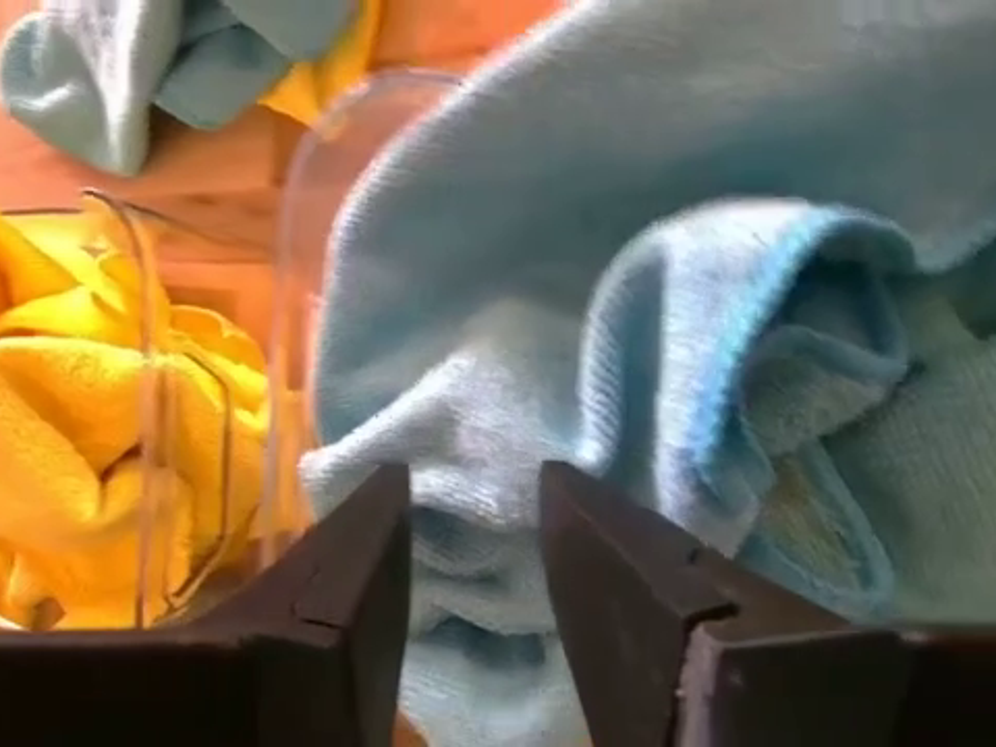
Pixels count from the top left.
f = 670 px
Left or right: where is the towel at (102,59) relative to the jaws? left
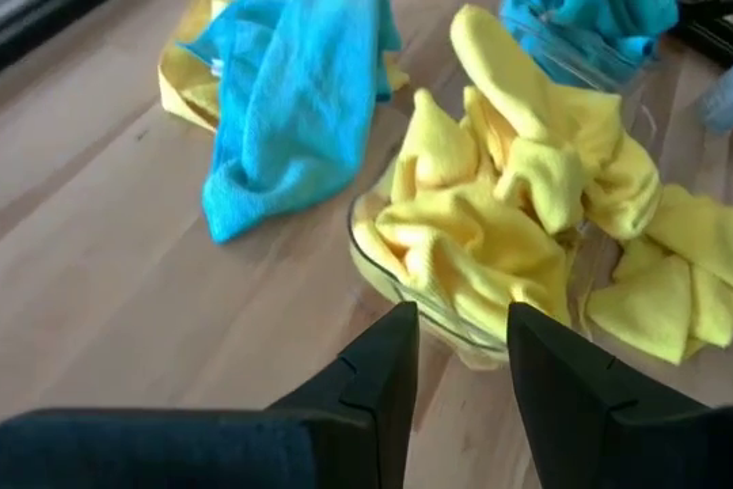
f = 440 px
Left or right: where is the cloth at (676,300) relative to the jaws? right
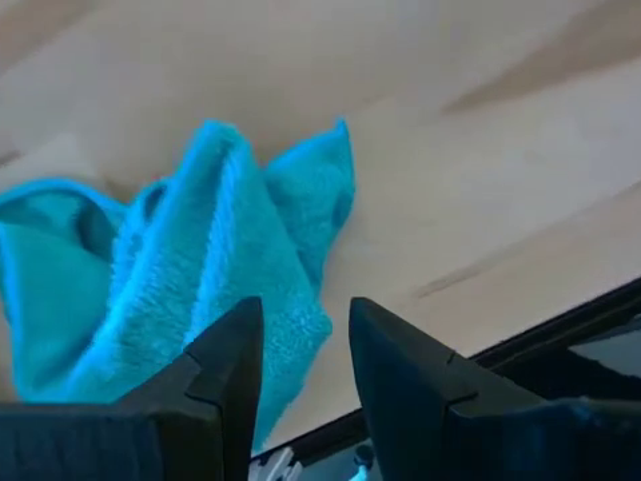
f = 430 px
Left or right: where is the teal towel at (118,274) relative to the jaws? left
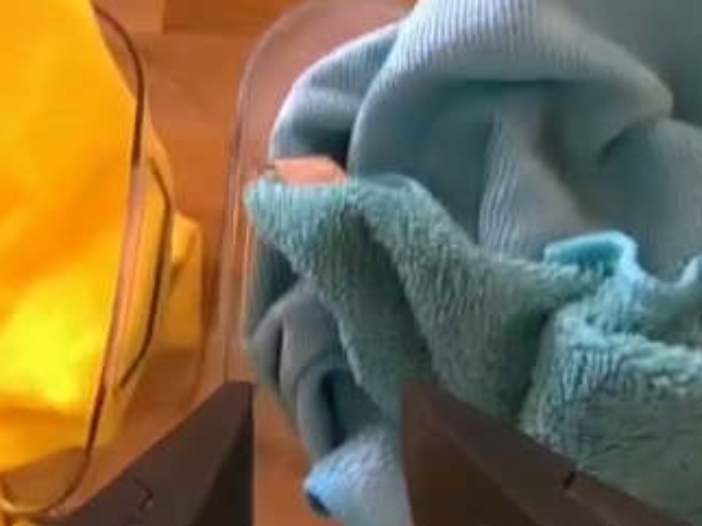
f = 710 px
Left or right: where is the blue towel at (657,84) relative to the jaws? right
